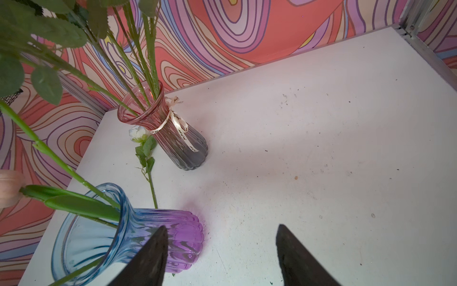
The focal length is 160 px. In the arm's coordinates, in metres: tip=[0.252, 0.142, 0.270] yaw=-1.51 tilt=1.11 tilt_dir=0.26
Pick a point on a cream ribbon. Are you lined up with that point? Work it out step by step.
Cream ribbon: pixel (178, 121)
Going straight down, the gripper lands at: (268, 251)
Offset right in the picture ≈ -0.124 m
Offset up in the picture ≈ 0.204 m
Picture right, in the arm's axes = (cos(yaw), sin(yaw)) = (cos(-1.51), sin(-1.51)) = (0.061, -0.998)
Picture up, in the arm's axes = (-sin(yaw), cos(yaw)) = (0.998, 0.061)
Move = offset right × picture right + offset up × picture up = -0.124 × (0.061, -0.998) + 0.204 × (0.998, 0.061) = (0.196, 0.136) m
Target = tip + move = (0.252, 0.142) + (0.196, 0.136) = (0.448, 0.278) m
Length of the move = √(0.196² + 0.136²) = 0.239 m
Lined up (within 0.02 m)? 0.239 ≥ 0.02, so no
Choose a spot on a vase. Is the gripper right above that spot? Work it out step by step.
Vase: pixel (88, 240)
Going straight down, the gripper lands at: (268, 251)
Offset right in the picture ≈ -0.202 m
Offset up in the picture ≈ 0.007 m
Picture right, in the arm's axes = (cos(yaw), sin(yaw)) = (cos(-1.51), sin(-1.51)) = (0.061, -0.998)
Picture up, in the arm's axes = (-sin(yaw), cos(yaw)) = (0.998, 0.061)
Move = offset right × picture right + offset up × picture up = -0.202 × (0.061, -0.998) + 0.007 × (0.998, 0.061) = (-0.005, 0.202) m
Target = tip + move = (0.252, 0.142) + (-0.005, 0.202) = (0.247, 0.344) m
Length of the move = √((-0.005)² + 0.202²) = 0.202 m
Lined up (within 0.02 m)? 0.202 ≥ 0.02, so no
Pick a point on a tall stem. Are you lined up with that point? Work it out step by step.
Tall stem: pixel (43, 148)
Going straight down, the gripper lands at: (268, 251)
Offset right in the picture ≈ -0.161 m
Offset up in the picture ≈ 0.070 m
Picture right, in the arm's axes = (cos(yaw), sin(yaw)) = (cos(-1.51), sin(-1.51)) = (0.061, -0.998)
Picture up, in the arm's axes = (-sin(yaw), cos(yaw)) = (0.998, 0.061)
Move = offset right × picture right + offset up × picture up = -0.161 × (0.061, -0.998) + 0.070 × (0.998, 0.061) = (0.060, 0.165) m
Target = tip + move = (0.252, 0.142) + (0.060, 0.165) = (0.312, 0.307) m
Length of the move = √(0.060² + 0.165²) = 0.176 m
Lined up (within 0.02 m)? 0.176 ≥ 0.02, so no
